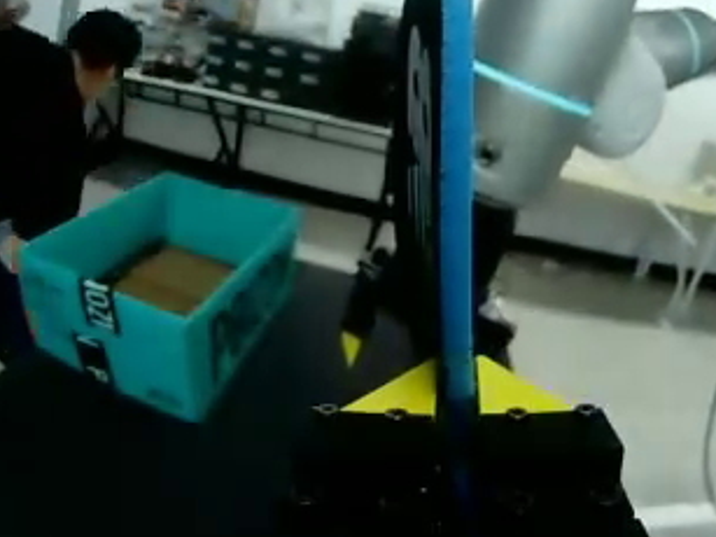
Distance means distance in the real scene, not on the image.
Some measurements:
Input: Let me check the distance from the spot at column 271, row 150 to the spot at column 511, row 264. A rough figure will do. Answer in a sentence.
Output: The direct distance between the spot at column 271, row 150 and the spot at column 511, row 264 works out to 1.8 metres.
Input: How far does the spot at column 253, row 463 lie from the point of view of this shot? A rough figure will do. Answer in a sentence.
Output: Along the camera's viewing axis, the spot at column 253, row 463 is 0.5 metres out.
Input: From the camera, how far is the spot at column 691, row 117? A rough figure will do. Answer in a sentence.
Output: The depth of the spot at column 691, row 117 is 2.7 metres.
Input: In terms of distance to the camera, which is greater: the spot at column 85, row 402 or the spot at column 332, row 180? Answer in a sentence.
Output: Between the spot at column 85, row 402 and the spot at column 332, row 180, the one lying at greater depth is the spot at column 332, row 180.
Input: need distance the spot at column 332, row 180 to the spot at column 85, row 402
A rough figure will do. Answer in a sentence.
Output: A straight line from the spot at column 332, row 180 to the spot at column 85, row 402 would be 2.9 metres long.
